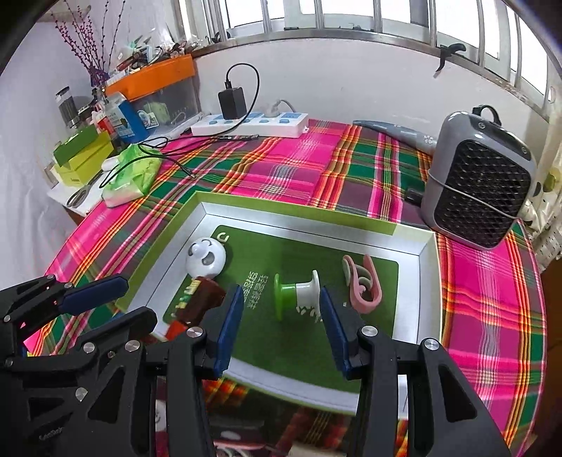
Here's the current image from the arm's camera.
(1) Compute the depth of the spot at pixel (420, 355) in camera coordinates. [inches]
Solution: ~2.4 inches
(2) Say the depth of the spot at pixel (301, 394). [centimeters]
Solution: ~11.8 centimeters
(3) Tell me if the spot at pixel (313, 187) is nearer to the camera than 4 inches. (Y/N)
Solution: N
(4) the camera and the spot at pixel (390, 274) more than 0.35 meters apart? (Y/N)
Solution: N
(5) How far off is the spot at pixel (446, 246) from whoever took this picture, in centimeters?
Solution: ~17.6 centimeters
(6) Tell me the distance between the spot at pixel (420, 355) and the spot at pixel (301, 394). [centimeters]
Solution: ~9.3 centimeters
